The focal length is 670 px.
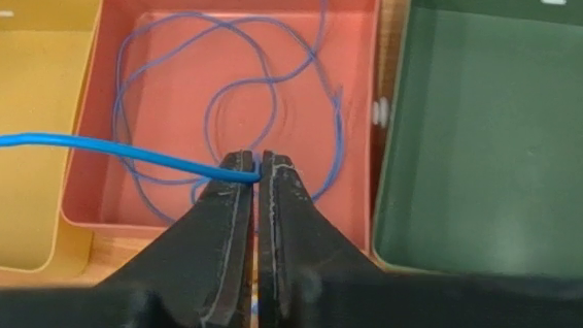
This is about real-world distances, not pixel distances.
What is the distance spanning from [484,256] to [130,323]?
0.428 metres

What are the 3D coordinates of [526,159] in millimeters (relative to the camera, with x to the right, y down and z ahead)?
(155, -4, 450)

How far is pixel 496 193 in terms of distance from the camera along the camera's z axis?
0.447m

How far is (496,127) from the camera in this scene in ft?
1.503

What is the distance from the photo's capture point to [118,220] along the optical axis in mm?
477

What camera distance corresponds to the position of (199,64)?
49.9cm

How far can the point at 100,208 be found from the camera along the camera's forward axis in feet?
1.553

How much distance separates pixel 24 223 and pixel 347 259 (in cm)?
45.3

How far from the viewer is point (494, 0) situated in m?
0.454

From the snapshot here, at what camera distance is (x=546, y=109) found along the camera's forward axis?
17.96 inches

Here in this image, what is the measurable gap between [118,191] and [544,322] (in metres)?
0.469

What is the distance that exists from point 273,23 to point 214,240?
42.2 centimetres

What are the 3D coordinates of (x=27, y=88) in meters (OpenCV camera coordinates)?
(-0.211, -0.060, 0.514)

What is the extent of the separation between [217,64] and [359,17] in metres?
0.112

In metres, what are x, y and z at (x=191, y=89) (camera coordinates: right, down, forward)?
(-0.076, -0.057, 0.495)

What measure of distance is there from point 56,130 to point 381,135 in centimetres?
24.7

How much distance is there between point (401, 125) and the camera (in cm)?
46.0

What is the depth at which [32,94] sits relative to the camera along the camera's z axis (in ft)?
1.683
